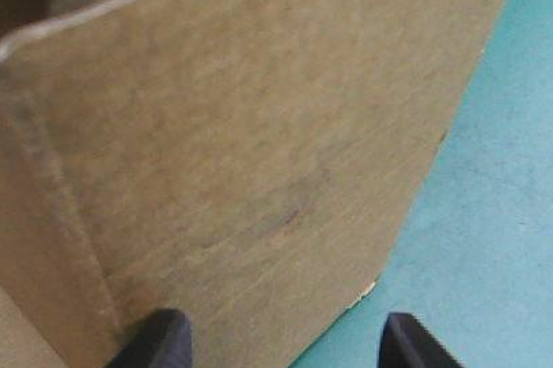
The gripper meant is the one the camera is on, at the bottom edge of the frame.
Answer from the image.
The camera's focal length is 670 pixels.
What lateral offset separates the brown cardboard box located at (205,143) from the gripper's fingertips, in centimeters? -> left by 1.1 cm
